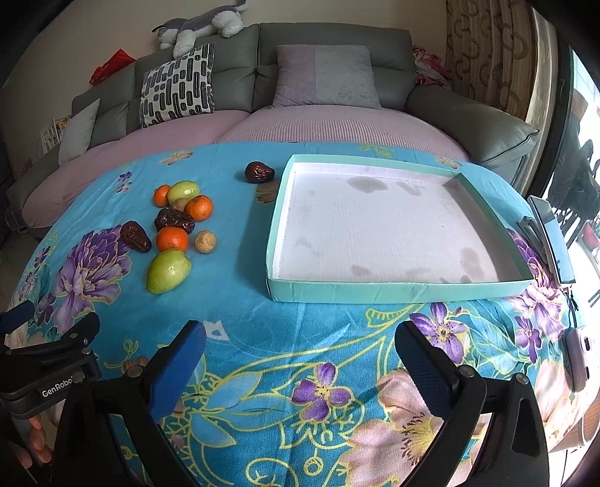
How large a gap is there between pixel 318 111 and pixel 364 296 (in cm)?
66.8

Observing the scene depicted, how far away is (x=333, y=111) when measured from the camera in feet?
2.02

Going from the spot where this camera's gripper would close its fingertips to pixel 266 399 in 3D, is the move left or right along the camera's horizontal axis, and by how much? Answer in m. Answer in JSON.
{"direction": "left", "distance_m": 0.024}

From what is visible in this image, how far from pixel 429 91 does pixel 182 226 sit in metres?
1.09

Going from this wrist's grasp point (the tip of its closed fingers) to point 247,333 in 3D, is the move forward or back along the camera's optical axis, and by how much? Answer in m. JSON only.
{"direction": "forward", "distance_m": 0.042}

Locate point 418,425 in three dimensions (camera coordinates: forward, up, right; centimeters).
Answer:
(11.5, -12.0, 8.5)

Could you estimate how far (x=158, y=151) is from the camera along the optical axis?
0.52 metres

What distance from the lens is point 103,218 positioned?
290mm

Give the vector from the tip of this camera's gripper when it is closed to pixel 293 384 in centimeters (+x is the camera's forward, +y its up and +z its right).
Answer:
(1.6, -5.3, -0.5)

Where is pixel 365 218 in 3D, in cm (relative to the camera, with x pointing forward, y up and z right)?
(26.2, 4.6, 7.9)

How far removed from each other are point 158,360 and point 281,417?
0.10 metres

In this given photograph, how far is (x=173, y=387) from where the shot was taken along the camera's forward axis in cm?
6.7

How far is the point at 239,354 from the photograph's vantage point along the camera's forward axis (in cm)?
15.9

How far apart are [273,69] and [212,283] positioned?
106.0 centimetres

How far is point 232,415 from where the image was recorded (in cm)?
12.6

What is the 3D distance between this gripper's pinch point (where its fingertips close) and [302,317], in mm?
54

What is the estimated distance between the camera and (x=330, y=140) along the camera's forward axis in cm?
48.4

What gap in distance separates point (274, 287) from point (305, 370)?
0.220 feet

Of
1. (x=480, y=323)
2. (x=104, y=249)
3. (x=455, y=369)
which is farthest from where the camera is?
(x=104, y=249)

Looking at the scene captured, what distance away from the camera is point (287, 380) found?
5.79 inches

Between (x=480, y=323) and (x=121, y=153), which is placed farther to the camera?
(x=121, y=153)

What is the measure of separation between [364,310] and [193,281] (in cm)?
16.0

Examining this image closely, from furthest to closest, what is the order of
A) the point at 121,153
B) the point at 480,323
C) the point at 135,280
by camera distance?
the point at 121,153
the point at 135,280
the point at 480,323

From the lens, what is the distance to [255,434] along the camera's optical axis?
4.63 inches

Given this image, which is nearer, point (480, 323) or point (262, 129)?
point (480, 323)

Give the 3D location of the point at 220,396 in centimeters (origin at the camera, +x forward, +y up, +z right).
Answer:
(13.6, -9.9, -5.6)

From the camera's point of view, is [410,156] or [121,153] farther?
[121,153]
